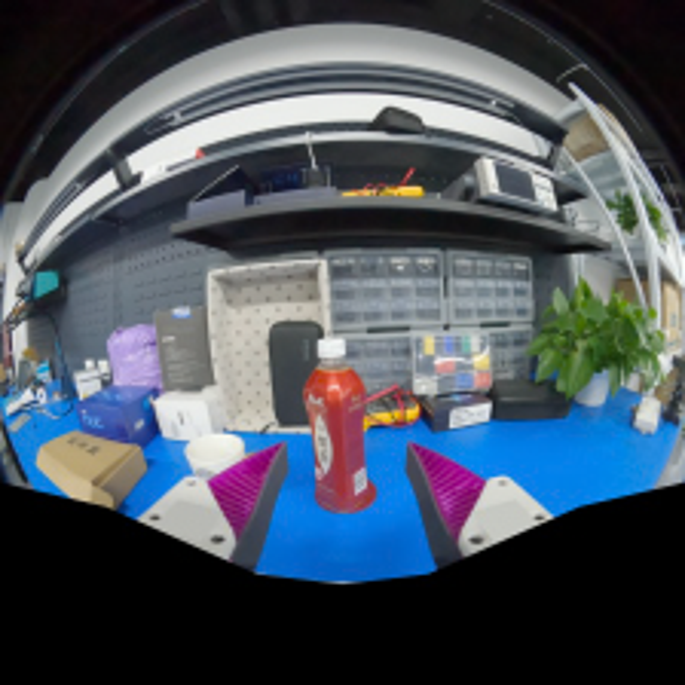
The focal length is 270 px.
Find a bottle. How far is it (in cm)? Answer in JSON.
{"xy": [337, 426], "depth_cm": 27.0}
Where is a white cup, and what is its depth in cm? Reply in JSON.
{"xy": [215, 454], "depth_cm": 35.1}
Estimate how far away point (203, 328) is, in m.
0.56
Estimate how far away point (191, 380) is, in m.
0.56
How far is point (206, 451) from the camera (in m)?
0.34
